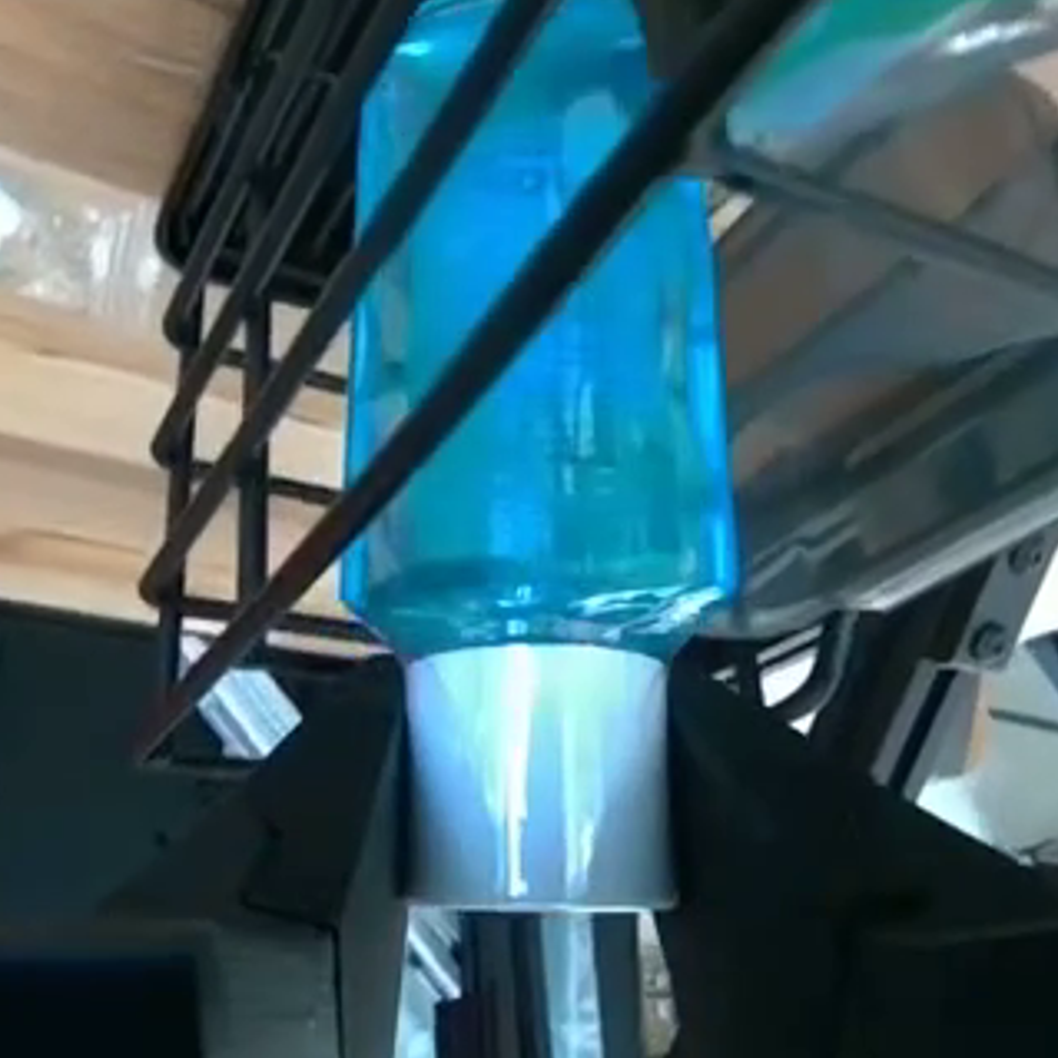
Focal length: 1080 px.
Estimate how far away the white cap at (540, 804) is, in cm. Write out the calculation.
Real size ≈ 2.0 cm
Edge pixels: (538, 644), (542, 909)
Apparent size = sqrt((542 - 538)^2 + (909 - 644)^2) = 265 px
Depth = focal length * real size / apparent size = 1080 * 2.0 / 265 = 8.2 cm
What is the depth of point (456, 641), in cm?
8.7
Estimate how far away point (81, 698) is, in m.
1.797
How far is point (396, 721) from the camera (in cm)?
8.7
